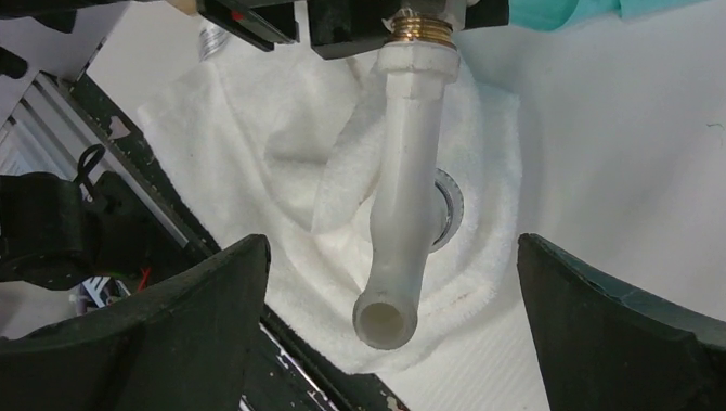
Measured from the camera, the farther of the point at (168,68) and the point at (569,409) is the point at (168,68).
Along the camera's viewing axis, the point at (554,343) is 11.4 centimeters out.
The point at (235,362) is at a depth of 12.2 centimeters.
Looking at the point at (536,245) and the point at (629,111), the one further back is the point at (629,111).
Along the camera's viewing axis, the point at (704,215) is 30.3 centimeters out.
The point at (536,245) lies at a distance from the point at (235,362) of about 8.6 centimeters.
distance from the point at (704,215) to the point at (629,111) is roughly 9.0 centimeters
